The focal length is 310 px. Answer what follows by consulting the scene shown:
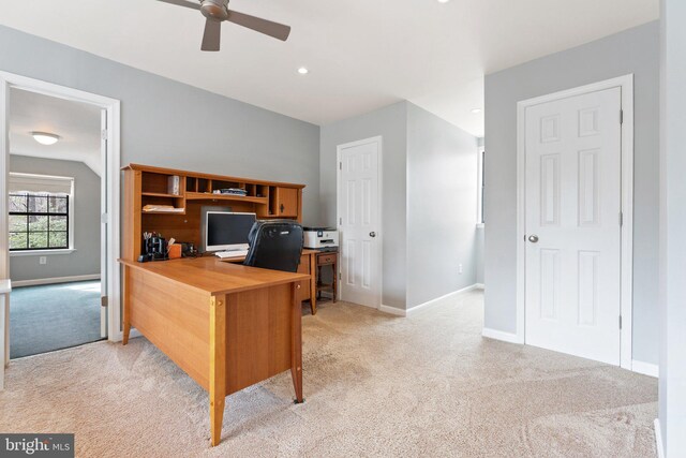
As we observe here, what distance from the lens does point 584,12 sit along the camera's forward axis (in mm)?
2146

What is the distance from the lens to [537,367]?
2346mm

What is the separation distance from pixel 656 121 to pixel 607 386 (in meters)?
1.86

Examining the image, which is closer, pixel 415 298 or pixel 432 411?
pixel 432 411

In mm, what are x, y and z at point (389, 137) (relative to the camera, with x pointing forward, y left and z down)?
(3854, -572, -1118)

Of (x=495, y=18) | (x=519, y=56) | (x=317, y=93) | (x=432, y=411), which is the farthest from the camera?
(x=317, y=93)

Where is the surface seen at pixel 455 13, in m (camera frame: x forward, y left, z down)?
(2.18, -0.78, -1.49)

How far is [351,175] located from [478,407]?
3.07 meters

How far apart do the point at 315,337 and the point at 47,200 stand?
6.22 metres

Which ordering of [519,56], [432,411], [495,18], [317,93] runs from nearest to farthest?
[432,411] → [495,18] → [519,56] → [317,93]

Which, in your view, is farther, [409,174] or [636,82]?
[409,174]

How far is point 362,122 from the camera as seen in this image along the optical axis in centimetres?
416

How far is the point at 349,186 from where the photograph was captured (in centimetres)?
427

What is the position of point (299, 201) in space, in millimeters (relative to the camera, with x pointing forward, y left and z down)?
(4137, 572, -367)

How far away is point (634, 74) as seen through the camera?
232cm

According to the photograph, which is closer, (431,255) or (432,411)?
(432,411)

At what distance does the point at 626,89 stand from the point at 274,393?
3.30 m

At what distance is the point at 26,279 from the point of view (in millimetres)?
5375

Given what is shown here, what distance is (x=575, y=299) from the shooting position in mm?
2576

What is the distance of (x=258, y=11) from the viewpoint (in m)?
2.19

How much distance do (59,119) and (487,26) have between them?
489 cm

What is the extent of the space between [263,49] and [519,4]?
76.0 inches

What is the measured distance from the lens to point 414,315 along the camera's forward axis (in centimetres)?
369
